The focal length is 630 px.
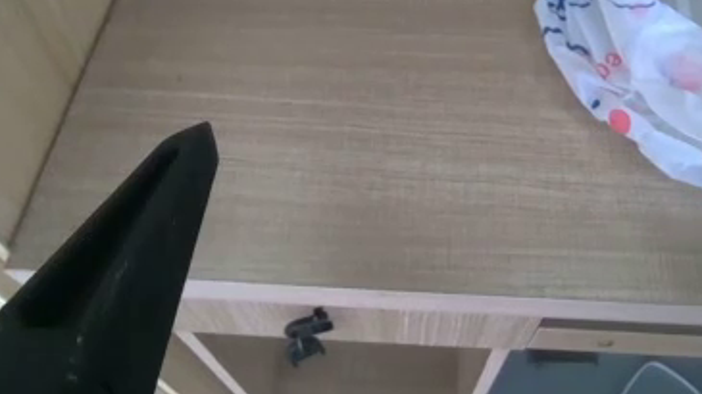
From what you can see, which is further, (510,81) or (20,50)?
(510,81)

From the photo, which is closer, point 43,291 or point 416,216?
point 43,291

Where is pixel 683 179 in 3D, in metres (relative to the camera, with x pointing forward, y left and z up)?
(0.376, -0.208, 0.010)

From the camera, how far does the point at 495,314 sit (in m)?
0.403

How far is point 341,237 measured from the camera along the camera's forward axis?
1.224 ft

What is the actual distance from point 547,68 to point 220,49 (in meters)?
0.230

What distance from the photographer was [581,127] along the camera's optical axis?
404mm

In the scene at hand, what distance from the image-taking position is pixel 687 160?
0.365 meters

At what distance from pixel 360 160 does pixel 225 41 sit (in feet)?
0.464

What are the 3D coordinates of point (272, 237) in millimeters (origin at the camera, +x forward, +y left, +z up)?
(376, 44, -24)

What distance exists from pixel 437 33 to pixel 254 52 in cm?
13.1

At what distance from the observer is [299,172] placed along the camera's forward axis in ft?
1.302

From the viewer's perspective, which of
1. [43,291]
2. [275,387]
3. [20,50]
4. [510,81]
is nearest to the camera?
[43,291]

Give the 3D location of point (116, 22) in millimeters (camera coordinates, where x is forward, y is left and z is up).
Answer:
(469, 169, 127)

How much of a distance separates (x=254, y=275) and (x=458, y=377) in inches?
23.49

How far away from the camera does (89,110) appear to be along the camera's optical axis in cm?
43.0

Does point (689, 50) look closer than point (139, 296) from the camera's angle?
No

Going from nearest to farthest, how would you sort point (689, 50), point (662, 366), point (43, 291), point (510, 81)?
1. point (43, 291)
2. point (689, 50)
3. point (510, 81)
4. point (662, 366)

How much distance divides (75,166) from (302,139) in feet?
0.467

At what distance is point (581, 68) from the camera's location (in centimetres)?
39.9

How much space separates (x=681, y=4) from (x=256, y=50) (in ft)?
1.046

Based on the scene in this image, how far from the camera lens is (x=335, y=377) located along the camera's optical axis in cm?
90.6

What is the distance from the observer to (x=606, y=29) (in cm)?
40.0
